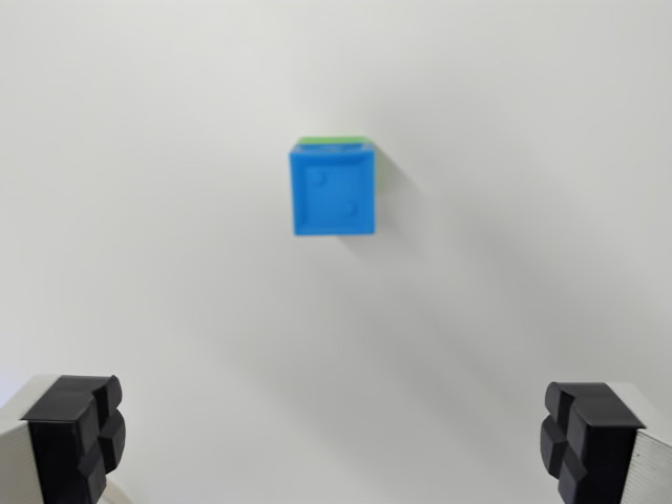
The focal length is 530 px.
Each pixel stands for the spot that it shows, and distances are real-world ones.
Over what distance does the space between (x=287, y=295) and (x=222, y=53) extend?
205 mm

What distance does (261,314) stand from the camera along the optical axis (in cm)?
47.4

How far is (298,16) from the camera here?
40.8cm

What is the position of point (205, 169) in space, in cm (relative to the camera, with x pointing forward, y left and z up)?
(43.9, 11.5, 6.9)

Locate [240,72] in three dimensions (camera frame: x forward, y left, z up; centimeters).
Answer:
(41.8, 8.1, 14.2)

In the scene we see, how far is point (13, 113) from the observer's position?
424 millimetres

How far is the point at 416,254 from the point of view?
0.460m

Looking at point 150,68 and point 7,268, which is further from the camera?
point 7,268

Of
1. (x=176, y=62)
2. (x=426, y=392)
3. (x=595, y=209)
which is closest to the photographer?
(x=176, y=62)

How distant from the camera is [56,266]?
1.508ft

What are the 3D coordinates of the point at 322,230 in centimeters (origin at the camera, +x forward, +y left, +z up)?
(34.4, 1.4, 1.5)

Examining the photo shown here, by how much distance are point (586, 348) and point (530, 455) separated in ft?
0.394

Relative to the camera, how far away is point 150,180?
1.445 feet

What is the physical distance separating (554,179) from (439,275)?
4.89 inches

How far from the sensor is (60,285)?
464mm

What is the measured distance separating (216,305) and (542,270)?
0.287 metres

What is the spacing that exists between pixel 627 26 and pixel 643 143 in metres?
0.092

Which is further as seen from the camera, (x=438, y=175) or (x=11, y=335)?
(x=11, y=335)

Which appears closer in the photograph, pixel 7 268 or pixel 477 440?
pixel 7 268

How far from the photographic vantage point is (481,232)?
0.456 metres

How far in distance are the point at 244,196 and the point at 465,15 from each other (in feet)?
0.738

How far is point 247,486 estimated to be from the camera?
52.4 cm

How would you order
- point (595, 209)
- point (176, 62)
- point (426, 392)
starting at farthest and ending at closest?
point (426, 392) → point (595, 209) → point (176, 62)
